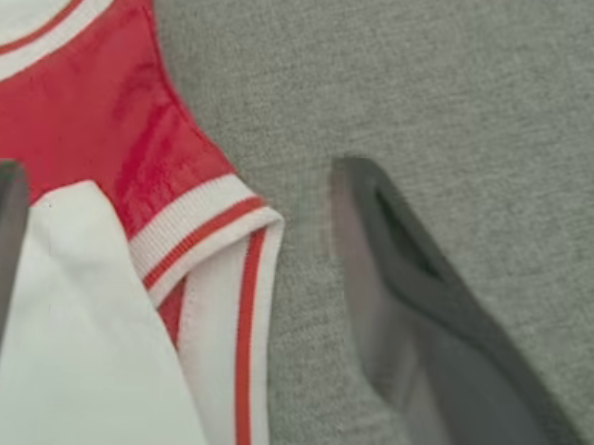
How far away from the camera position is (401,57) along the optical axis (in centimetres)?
22.0

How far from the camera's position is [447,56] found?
8.70 inches

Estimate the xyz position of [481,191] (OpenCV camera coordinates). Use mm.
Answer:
(46, -9, 206)

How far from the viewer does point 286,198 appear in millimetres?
201

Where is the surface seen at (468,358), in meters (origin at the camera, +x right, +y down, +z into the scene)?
(0.016, 0.013, 0.080)

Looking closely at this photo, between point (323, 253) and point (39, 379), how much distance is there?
75mm

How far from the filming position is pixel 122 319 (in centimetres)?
17.0

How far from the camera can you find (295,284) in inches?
7.59

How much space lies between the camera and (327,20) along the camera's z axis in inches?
8.80

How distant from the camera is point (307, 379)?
0.186 metres

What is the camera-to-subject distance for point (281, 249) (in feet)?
0.642

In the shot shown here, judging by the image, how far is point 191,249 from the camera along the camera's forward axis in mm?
181

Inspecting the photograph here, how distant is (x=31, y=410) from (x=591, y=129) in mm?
158

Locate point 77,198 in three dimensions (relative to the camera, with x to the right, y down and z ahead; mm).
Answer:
(-51, -5, 174)
